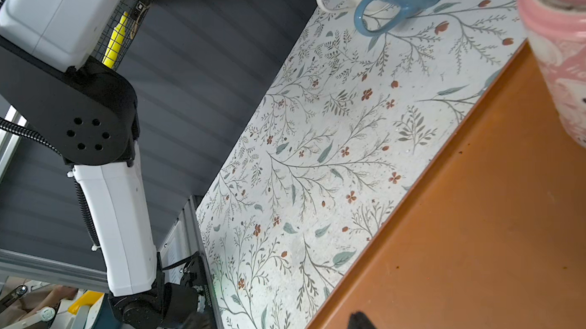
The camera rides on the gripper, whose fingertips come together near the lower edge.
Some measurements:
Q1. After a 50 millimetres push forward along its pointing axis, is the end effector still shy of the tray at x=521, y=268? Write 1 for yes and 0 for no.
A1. 1

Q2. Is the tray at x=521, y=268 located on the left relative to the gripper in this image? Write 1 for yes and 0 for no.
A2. 0

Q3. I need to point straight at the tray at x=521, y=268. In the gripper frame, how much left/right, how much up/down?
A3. right: 165 millimetres / down: 55 millimetres

